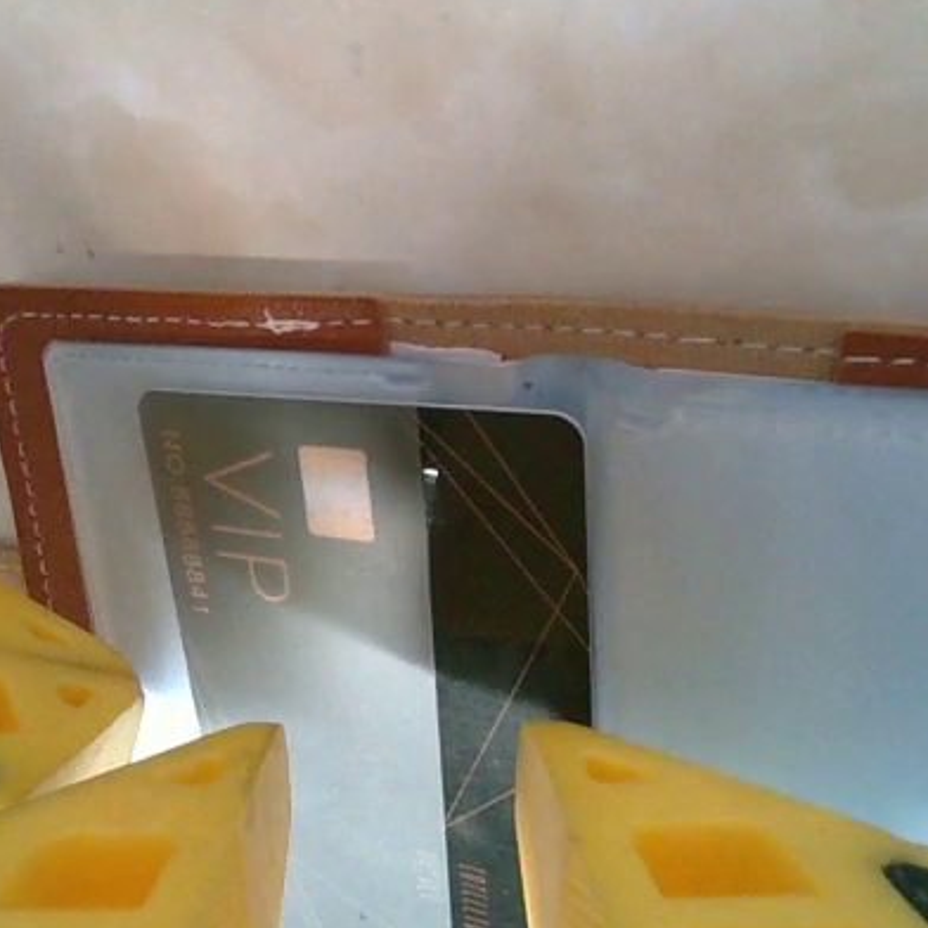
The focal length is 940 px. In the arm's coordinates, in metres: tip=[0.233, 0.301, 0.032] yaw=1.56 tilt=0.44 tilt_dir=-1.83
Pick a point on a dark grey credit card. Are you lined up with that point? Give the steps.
Dark grey credit card: at (379, 559)
Going straight down, the gripper lands at: (449, 696)
Error right in the picture ≈ -0.008 m
Error up in the picture ≈ 0.015 m
Picture right, in the arm's axes = (cos(yaw), sin(yaw)) = (cos(1.56), sin(1.56)) = (0.011, 1.000)
Picture up, in the arm's axes = (-sin(yaw), cos(yaw)) = (-1.000, 0.011)
Move = error right · picture right + error up · picture up = -0.008 · (0.011, 1.000) + 0.015 · (-1.000, 0.011) = (-0.015, -0.008) m
Target = tip + move = (0.233, 0.301) + (-0.015, -0.008) = (0.218, 0.293) m
Length of the move = √((-0.015)² + (-0.008)²) = 0.017 m
Lined up (within 0.02 m)? 0.017 < 0.02, so yes
